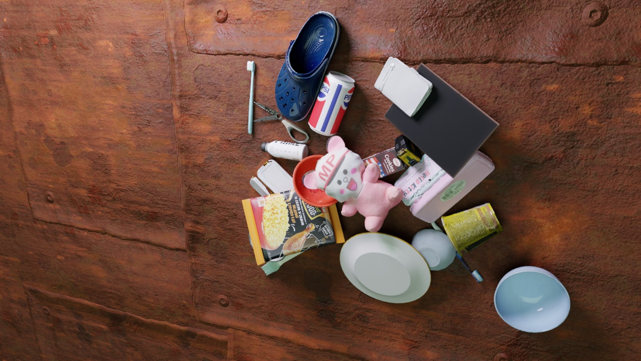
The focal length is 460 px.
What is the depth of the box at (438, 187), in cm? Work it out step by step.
Endpoints: (411, 212), (482, 152)
Physical span ≈ 20.6 cm
Apparent span = √((482 - 411)² + (212 - 152)²) = 93 px
Depth = focal length · physical span / apparent span = 460 · 20.6 / 93 = 101.9 cm
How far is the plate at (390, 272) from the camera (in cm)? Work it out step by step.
Endpoints: (341, 267), (428, 267)
Physical span ≈ 21.4 cm
Apparent span = 428 - 341 = 87 px
Depth = focal length · physical span / apparent span = 460 · 21.4 / 87 = 113.1 cm
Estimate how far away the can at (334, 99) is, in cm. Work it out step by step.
Endpoints: (343, 73), (319, 134)
Physical span ≈ 14.6 cm
Apparent span = √((343 - 319)² + (134 - 73)²) = 66 px
Depth = focal length · physical span / apparent span = 460 · 14.6 / 66 = 101.8 cm
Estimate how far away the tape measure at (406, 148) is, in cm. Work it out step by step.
Endpoints: (395, 139), (419, 161)
Physical span ≈ 7.3 cm
Apparent span = √((419 - 395)² + (161 - 139)²) = 33 px
Depth = focal length · physical span / apparent span = 460 · 7.3 / 33 = 101.8 cm
